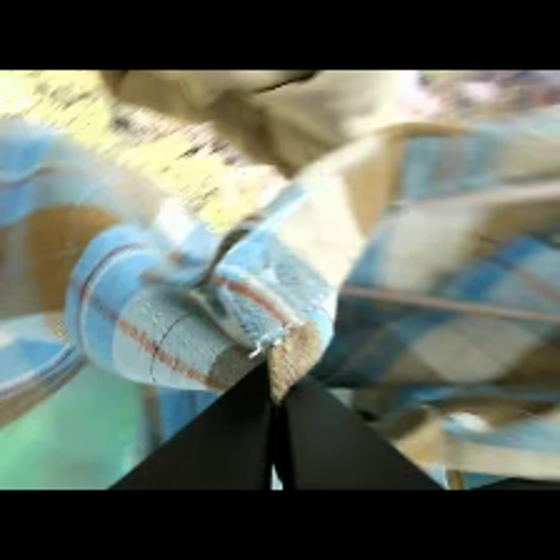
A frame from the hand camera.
> Distance of point (x=253, y=123) from camera < 0.16 m? Yes or no?
No.
> Guess how far point (x=236, y=193) is from the lens. Report lengths in m.
0.450 m.
> What depth does the camera see point (x=323, y=138) at in m?
0.393 m.
> the camera and point (x=98, y=96) more than 0.3 m apart? Yes or no?
Yes.
> Measure the straight-line distance from point (x=181, y=131) to point (x=171, y=123). Report lengths in m.
0.009 m.
> Report the depth value at point (x=181, y=131). Report lengths in m.
0.430 m.
> Depth of point (x=223, y=143) from the viewer in m?
0.456 m.
